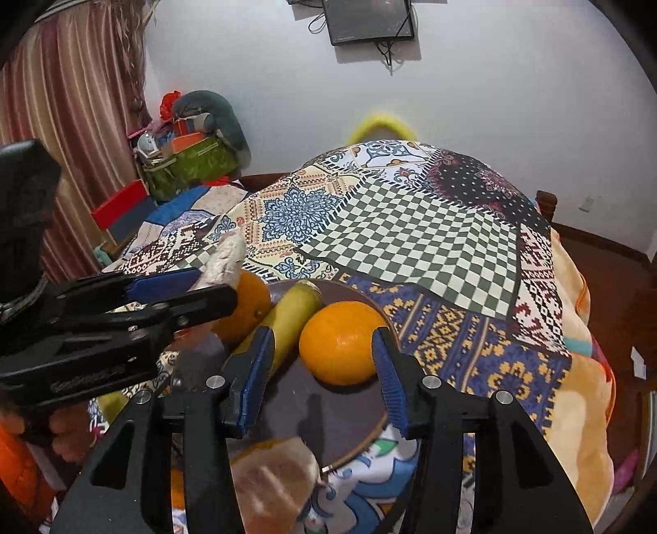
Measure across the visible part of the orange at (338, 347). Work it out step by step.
Physical span ≈ 6.1 cm
Endpoints: (330, 385), (350, 300)
Span in the image = √((350 − 330)² + (385 − 300)²) = 87 px
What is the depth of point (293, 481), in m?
0.10
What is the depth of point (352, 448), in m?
0.12
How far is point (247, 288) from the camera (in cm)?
19.2
